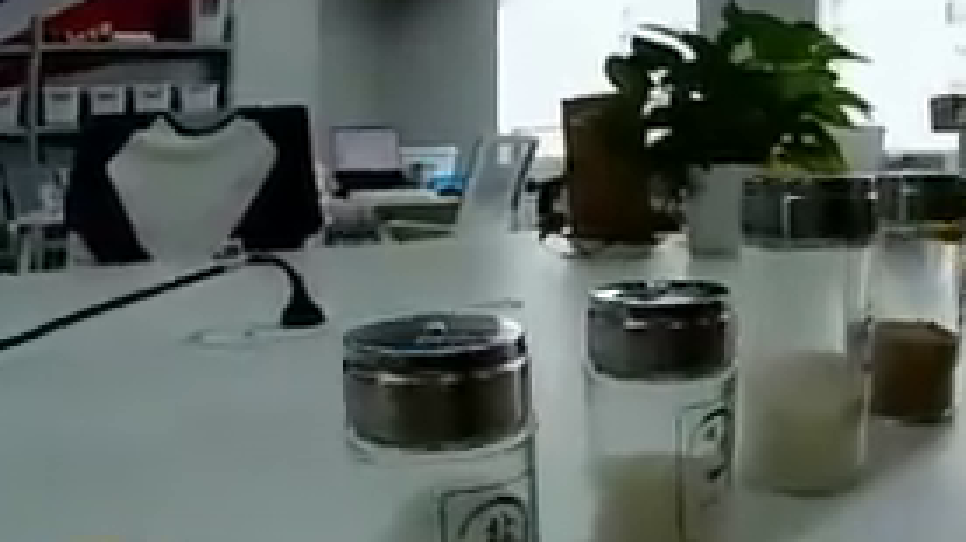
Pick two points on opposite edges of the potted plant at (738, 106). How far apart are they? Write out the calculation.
Actual span ≈ 32.7 cm
Opposite edges: (648, 163), (838, 44)
Apparent span = √((838 - 648)² + (163 - 44)²) = 224 px
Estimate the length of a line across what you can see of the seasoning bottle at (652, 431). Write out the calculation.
Actual span ≈ 4.2 cm
Opposite edges: (589, 431), (733, 431)
Apparent span = 733 - 589 = 144 px
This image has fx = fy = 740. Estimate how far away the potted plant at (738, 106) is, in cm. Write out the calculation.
Depth = focal length · actual span / apparent span = 740 · 32.7 / 224 = 108.0 cm
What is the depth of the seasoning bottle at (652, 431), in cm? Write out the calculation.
Depth = focal length · actual span / apparent span = 740 · 4.2 / 144 = 21.6 cm
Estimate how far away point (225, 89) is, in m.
4.523
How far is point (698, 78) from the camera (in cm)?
103.0
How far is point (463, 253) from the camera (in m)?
1.087
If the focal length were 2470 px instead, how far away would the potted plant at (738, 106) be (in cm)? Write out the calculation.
Depth = focal length · actual span / apparent span = 2470 · 32.7 / 224 = 360.6 cm
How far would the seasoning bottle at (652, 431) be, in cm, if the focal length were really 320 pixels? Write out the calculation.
Depth = focal length · actual span / apparent span = 320 · 4.2 / 144 = 9.3 cm
